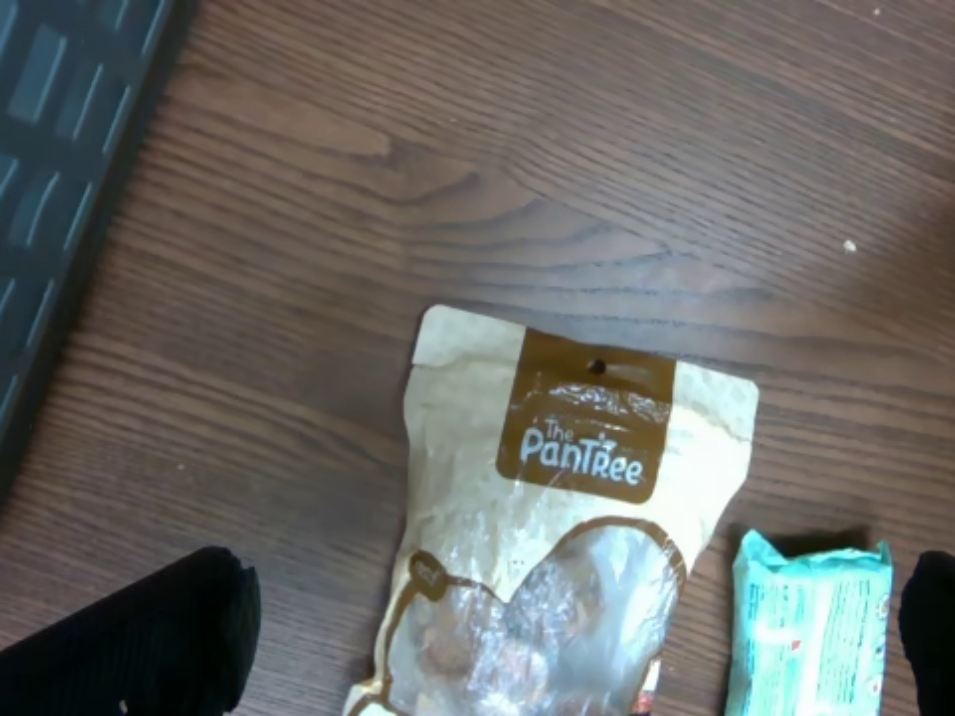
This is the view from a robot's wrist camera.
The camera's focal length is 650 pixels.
How far in front of the tool tip does the snack bag located at column 581, row 440 sit along the gripper's pointing direction, ignoring sideways offset? Measure in cm. Just the number.

16

Before approaching the teal packet, how far must I move horizontally and vertically to be lined up? Measure in cm. Just the number. Count right and down as positive.

[+11, +15]

Moving forward 8.9 centimeters along where it's aimed, does the hand stay short of the teal packet?

Yep

